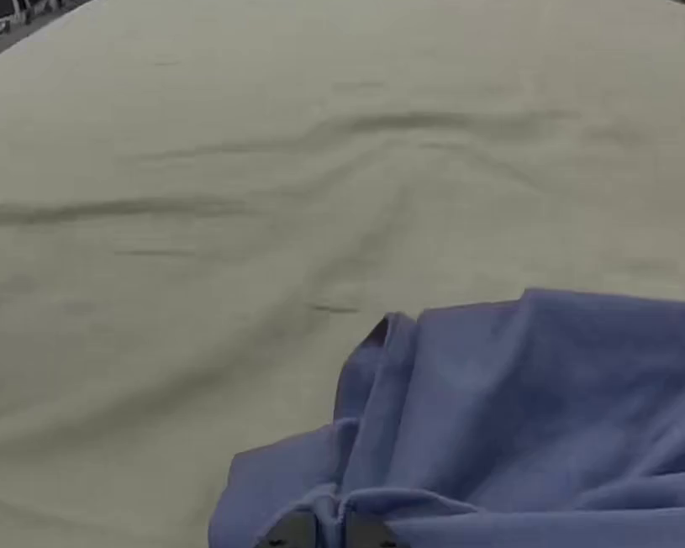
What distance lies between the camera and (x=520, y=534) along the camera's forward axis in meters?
0.103

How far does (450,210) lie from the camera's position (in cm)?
28.0

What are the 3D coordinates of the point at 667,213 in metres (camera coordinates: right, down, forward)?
(0.223, -0.046, 0.280)

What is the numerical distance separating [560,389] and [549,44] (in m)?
0.537

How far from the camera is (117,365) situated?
207mm

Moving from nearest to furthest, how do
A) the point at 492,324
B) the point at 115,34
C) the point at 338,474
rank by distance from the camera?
the point at 338,474, the point at 492,324, the point at 115,34

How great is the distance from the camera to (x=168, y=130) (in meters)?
0.375

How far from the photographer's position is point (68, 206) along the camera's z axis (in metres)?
0.306

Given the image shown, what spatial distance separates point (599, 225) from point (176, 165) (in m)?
0.290

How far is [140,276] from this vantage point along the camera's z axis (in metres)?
0.249

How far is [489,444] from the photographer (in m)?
0.147

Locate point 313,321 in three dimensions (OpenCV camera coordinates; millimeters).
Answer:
(-14, 22, 223)

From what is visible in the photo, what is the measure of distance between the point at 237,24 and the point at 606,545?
71.1cm

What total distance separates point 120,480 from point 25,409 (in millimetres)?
68

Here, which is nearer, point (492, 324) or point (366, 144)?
point (492, 324)

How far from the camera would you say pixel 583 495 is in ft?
0.403

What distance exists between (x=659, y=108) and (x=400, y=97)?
0.277 metres

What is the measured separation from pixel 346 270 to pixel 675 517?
0.185 meters

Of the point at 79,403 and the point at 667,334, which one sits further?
the point at 79,403

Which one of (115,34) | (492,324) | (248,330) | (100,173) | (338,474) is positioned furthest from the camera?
(115,34)

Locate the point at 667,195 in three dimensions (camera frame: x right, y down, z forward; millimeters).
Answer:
(236, -61, 295)

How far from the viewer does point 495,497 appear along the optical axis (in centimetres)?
13.2

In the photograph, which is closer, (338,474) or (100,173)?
(338,474)
